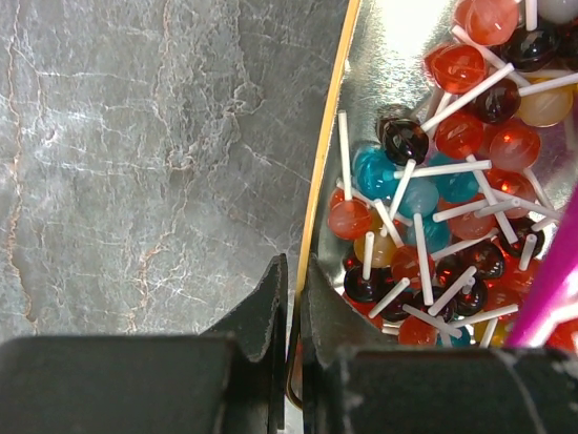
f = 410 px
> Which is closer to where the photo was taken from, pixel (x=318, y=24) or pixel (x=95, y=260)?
pixel (x=318, y=24)
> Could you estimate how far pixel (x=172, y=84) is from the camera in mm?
147 millimetres
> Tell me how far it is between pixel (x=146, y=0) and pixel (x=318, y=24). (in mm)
59 millimetres
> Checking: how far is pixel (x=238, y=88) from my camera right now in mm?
145 millimetres
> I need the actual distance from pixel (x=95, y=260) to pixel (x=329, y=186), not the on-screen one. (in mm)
109 millimetres
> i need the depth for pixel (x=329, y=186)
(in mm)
151 millimetres
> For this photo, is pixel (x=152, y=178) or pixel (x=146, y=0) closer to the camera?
pixel (x=146, y=0)
